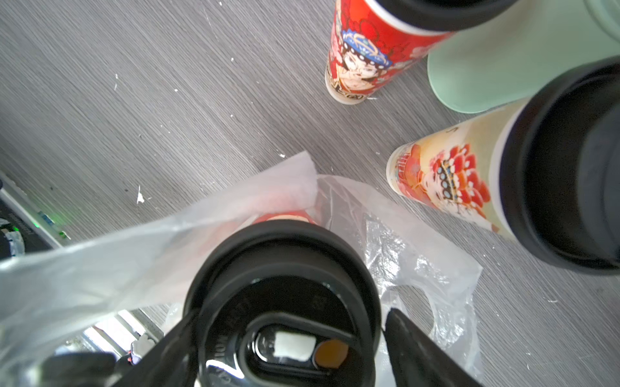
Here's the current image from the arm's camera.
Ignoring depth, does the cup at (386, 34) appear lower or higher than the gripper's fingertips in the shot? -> In the shot, the cup at (386, 34) appears higher than the gripper's fingertips.
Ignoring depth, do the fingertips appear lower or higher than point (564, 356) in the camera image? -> The fingertips are higher in the camera image.
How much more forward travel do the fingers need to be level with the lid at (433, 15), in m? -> Around 0.041 metres to go.
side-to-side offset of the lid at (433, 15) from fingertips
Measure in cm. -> Looks like 5.1 centimetres right.
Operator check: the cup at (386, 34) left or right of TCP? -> I'd say right.
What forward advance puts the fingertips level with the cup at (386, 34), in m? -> 0.060 metres ahead.
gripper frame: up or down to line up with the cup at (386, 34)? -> Move the gripper up.
